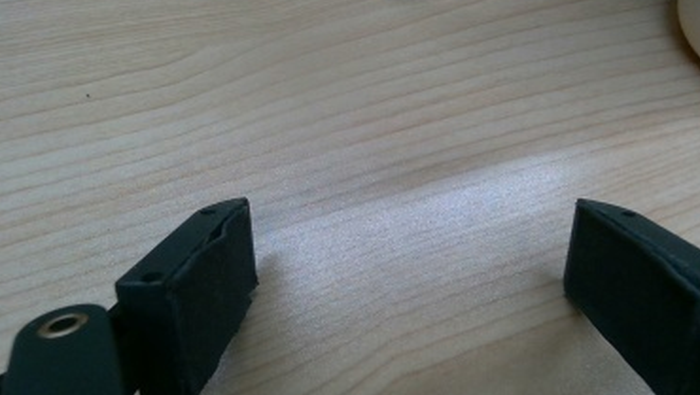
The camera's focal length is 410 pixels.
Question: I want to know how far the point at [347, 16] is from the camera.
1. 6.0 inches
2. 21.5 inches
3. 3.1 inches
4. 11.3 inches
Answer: 1. 6.0 inches

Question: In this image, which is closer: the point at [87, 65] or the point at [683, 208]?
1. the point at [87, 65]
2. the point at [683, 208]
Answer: 2. the point at [683, 208]

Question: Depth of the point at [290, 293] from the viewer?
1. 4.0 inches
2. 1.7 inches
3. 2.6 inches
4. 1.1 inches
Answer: 1. 4.0 inches

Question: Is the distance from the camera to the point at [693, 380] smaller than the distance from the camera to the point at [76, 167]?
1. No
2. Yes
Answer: 2. Yes

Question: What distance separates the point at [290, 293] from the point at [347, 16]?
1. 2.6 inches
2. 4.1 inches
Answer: 2. 4.1 inches

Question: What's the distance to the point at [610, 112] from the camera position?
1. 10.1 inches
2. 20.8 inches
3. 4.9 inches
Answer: 3. 4.9 inches

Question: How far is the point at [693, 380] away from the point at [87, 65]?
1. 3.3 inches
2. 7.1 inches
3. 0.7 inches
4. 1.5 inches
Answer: 2. 7.1 inches

